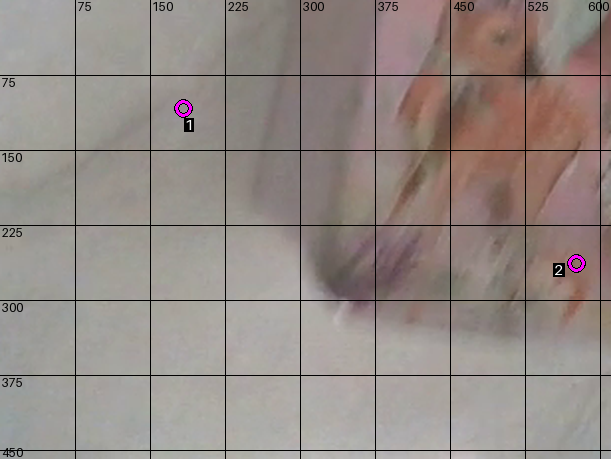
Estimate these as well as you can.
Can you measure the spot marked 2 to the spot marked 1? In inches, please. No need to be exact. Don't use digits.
Five inches.
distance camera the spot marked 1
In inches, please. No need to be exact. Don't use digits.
Nine inches.
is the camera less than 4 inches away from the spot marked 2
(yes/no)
No.
